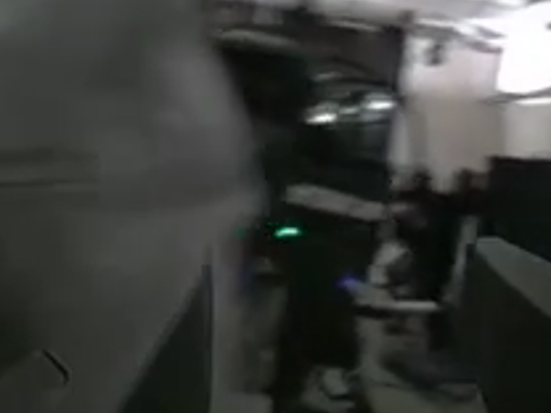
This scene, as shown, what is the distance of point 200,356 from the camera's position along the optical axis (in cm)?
9.4

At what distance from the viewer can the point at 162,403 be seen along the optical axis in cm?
7.8

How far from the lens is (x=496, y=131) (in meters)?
5.216

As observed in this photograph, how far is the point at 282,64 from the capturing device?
0.475m

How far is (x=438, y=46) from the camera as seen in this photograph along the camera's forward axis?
524.0 cm

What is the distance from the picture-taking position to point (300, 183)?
1.510 feet

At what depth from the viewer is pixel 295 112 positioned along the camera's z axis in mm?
469

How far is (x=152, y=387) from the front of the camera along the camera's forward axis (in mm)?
75

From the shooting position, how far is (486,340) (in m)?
0.100
